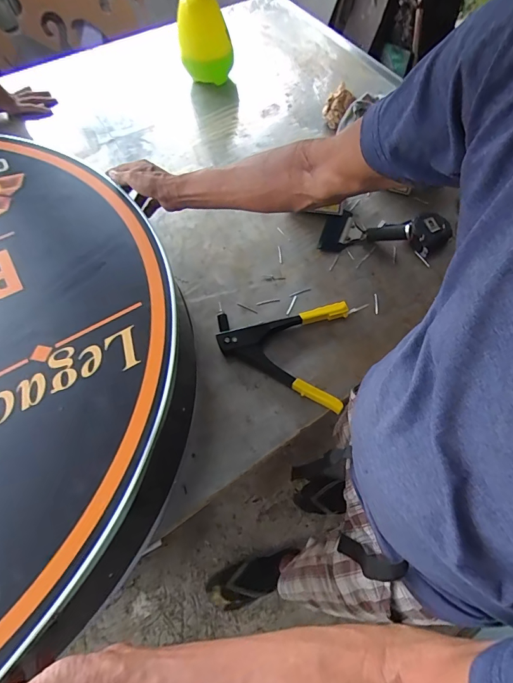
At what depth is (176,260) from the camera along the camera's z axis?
2.534 feet

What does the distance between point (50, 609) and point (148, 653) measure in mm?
110

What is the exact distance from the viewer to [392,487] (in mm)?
354

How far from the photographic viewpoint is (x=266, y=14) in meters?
1.202

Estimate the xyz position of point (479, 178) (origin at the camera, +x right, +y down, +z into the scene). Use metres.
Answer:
(0.158, -0.116, 0.253)

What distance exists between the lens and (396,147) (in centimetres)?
32.0

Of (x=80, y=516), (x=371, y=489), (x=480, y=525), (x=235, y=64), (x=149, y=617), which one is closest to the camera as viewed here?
(x=480, y=525)

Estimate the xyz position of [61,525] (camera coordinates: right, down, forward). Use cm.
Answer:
(-19.9, 19.0, 43.8)

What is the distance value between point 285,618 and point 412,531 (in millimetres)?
1018

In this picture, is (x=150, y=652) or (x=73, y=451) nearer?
(x=150, y=652)

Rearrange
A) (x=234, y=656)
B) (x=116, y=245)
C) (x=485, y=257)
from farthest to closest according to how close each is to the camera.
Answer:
(x=116, y=245)
(x=234, y=656)
(x=485, y=257)

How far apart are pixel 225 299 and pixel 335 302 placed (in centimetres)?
20.4

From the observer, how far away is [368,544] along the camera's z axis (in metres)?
0.520

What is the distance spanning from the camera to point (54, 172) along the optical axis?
26.35 inches

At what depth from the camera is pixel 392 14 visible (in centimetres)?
161.5

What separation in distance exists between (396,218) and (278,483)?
3.015 feet

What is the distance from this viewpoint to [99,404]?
49.3 cm

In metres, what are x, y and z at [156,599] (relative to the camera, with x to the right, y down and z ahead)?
(-0.276, 0.734, 1.182)

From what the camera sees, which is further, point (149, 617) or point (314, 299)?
point (149, 617)

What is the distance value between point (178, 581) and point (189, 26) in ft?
4.872

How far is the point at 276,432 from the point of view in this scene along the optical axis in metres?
0.616

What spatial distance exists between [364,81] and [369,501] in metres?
1.265

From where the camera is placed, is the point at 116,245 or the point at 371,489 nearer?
the point at 371,489
